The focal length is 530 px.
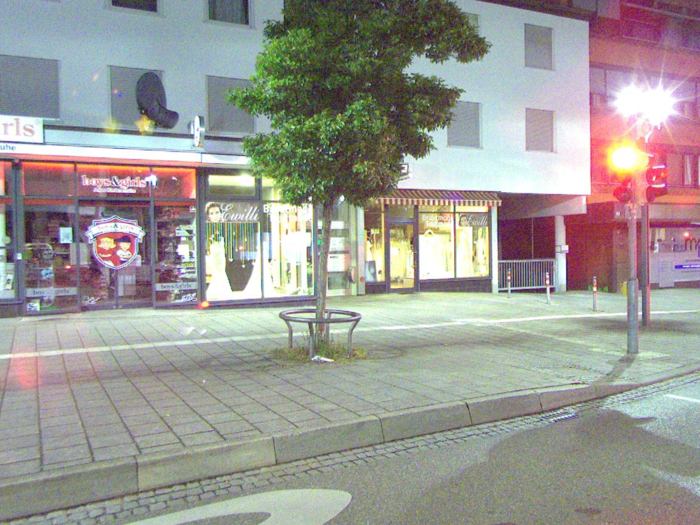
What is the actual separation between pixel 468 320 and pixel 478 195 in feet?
26.2

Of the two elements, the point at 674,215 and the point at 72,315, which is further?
the point at 674,215

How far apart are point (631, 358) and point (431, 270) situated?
11.2 metres

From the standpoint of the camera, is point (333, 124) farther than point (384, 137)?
No

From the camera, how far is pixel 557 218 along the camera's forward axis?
21.5 metres

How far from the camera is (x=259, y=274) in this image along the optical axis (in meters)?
12.4

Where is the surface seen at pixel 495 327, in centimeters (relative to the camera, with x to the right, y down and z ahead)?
(282, 120, 1033)

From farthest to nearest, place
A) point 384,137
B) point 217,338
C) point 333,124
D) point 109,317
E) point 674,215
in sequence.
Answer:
point 674,215 → point 109,317 → point 217,338 → point 384,137 → point 333,124

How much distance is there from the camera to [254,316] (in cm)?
1052

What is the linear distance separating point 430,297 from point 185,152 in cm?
775

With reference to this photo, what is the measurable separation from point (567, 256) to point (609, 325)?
1277 centimetres

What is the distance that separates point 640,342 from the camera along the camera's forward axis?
9.19m

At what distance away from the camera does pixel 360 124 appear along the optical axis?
21.6 ft

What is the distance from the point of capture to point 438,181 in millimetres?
17728

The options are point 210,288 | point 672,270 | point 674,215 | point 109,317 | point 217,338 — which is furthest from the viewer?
point 672,270

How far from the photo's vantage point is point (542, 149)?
19425mm

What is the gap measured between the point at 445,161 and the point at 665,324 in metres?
8.49

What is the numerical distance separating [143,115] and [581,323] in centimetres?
1045

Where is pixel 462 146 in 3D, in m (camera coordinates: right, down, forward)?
(3.84, -3.82, 18.06)

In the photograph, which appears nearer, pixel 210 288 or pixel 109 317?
pixel 109 317

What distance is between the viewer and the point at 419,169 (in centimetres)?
1739

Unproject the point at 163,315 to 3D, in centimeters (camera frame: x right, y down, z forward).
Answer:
(-364, 98, 1035)

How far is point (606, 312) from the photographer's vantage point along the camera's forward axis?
1325 centimetres
